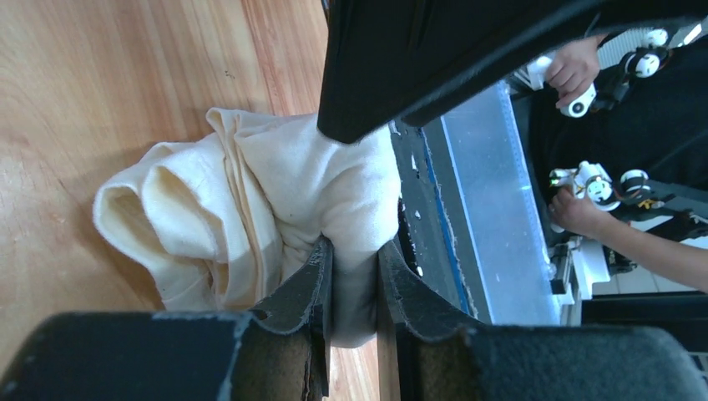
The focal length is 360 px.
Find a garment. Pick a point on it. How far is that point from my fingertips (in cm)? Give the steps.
Where the fingertips would meet: at (357, 246), depth ≈ 14.9 cm
Garment: at (217, 212), depth ≈ 11.4 cm
Forward = object depth - fingertip depth = 11.4 - 14.9 = -3.5 cm
Right of the fingertips ≈ -4.4 cm
Down from the fingertips ≈ -1.5 cm
Straight-line distance = √(forward² + right² + down²) = √((-3.5)² + (-4.4)² + (-1.5)²) = 5.8 cm
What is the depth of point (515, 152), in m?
0.652
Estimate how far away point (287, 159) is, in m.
0.125
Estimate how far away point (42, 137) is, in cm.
9.7
